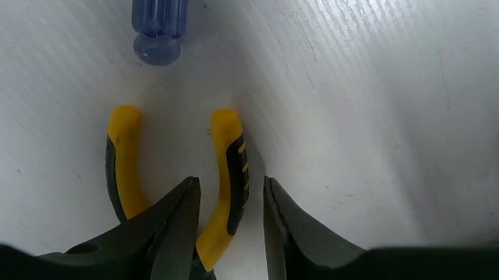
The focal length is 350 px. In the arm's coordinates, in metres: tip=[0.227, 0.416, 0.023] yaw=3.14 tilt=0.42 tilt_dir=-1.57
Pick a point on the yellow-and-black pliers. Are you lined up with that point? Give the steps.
Yellow-and-black pliers: pixel (125, 163)
Spot straight below the gripper: (230, 185)
Gap right in the image ~ -0.041 m
Gap up in the image ~ 0.013 m
Image right, in the arm's axes = (cos(yaw), sin(yaw)) = (cos(3.14), sin(3.14)) = (-1.000, 0.002)
Image up, in the arm's axes = (-sin(yaw), cos(yaw)) = (-0.002, -1.000)
Move = gap right * image right + gap up * image up = -0.041 * (-1.000, 0.002) + 0.013 * (-0.002, -1.000) = (0.041, -0.013) m
New position = tip + move = (0.227, 0.416) + (0.041, -0.013) = (0.268, 0.403) m
Length of the move = sqrt(0.041**2 + (-0.013)**2) = 0.043 m
Lined up (within 0.02 m)? 0.043 >= 0.02, so no
